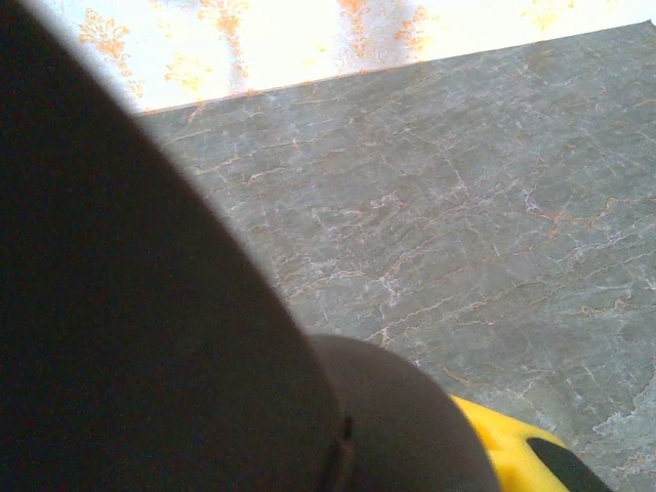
Prompt: what depth is point (x=213, y=71) at
(Unit: metres) Just the number.
Response: 0.490

Prompt: Could you estimate how far point (x=222, y=57) is from the camera, in metres? Just the number.
Response: 0.477

Prompt: please estimate depth for point (x=262, y=256)
(Unit: metres) Just the number.
Response: 0.353

Prompt: Between point (x=579, y=410) and point (x=383, y=305), which is further from where the shot was taken?
Response: point (x=383, y=305)

Prompt: Distance of point (x=213, y=71) relative to point (x=420, y=168), in metres? Just the number.
Response: 0.289

Prompt: Who is nearer to the camera, point (x=420, y=168) or point (x=543, y=40)?
Response: point (x=420, y=168)

